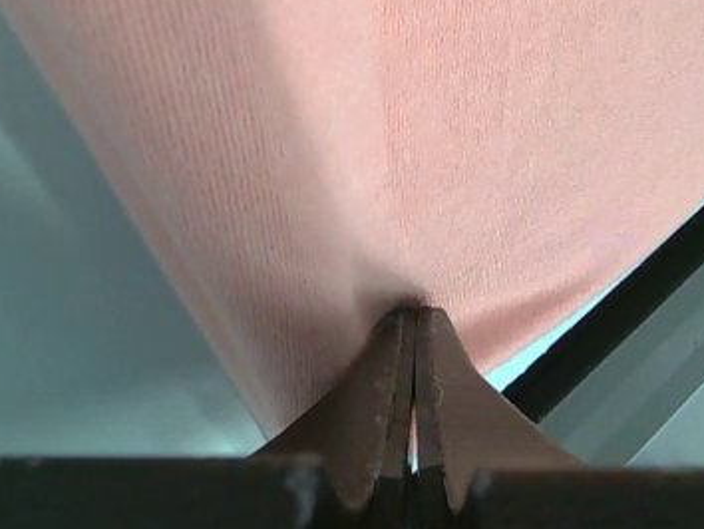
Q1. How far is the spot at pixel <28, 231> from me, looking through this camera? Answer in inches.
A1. It's roughly 3.5 in from the lens.

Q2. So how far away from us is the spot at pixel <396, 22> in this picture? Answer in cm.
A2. Estimated at 10.0 cm.

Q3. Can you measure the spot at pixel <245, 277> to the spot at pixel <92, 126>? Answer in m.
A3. My estimate is 0.033 m.

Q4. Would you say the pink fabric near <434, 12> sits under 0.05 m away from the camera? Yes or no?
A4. No.

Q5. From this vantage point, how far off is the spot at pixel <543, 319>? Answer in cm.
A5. Maybe 17.6 cm.

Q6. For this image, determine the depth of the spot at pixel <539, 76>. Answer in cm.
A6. Roughly 12.4 cm.

